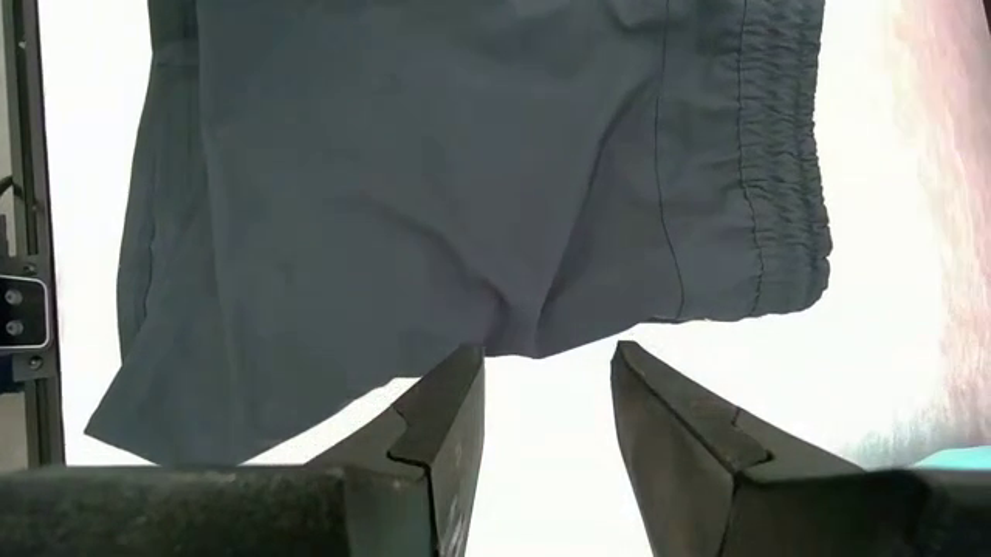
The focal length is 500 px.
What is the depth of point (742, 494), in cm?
5.7
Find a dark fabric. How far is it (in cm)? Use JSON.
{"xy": [507, 175], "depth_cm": 34.3}
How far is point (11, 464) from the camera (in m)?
0.300
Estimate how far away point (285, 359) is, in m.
0.313
